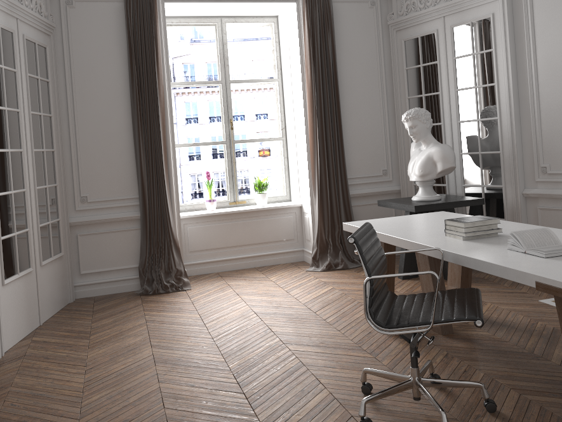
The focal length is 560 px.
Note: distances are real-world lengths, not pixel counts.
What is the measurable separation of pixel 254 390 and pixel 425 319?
1.17 meters

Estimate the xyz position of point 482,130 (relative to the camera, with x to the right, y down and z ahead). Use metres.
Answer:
(2.02, -0.81, 5.60)

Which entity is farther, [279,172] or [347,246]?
[279,172]

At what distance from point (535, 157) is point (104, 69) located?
4.31 meters

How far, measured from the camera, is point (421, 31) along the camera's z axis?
6.07 m

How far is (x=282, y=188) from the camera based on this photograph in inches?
283

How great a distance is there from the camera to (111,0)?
561 cm

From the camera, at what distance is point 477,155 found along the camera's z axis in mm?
5696

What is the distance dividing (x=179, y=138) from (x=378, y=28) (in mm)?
4204

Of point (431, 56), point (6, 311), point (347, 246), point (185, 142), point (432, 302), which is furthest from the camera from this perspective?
point (185, 142)

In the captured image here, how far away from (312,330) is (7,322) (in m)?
2.30

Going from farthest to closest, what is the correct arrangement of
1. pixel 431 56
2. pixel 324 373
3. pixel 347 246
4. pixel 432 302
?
1. pixel 347 246
2. pixel 431 56
3. pixel 324 373
4. pixel 432 302

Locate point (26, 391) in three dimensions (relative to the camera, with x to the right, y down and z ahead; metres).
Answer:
(-1.55, 1.09, 3.52)

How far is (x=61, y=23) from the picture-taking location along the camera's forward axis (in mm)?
5497

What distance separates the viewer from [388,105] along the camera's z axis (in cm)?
662

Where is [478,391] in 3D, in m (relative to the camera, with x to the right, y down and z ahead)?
(1.05, 0.95, 3.12)

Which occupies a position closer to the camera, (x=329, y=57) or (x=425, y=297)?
(x=425, y=297)

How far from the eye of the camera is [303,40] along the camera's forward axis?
6205 mm

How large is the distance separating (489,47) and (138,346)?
165 inches

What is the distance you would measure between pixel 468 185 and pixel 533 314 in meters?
1.86

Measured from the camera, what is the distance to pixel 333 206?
637 cm

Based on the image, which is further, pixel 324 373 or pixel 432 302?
pixel 324 373

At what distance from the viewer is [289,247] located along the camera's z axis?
267 inches
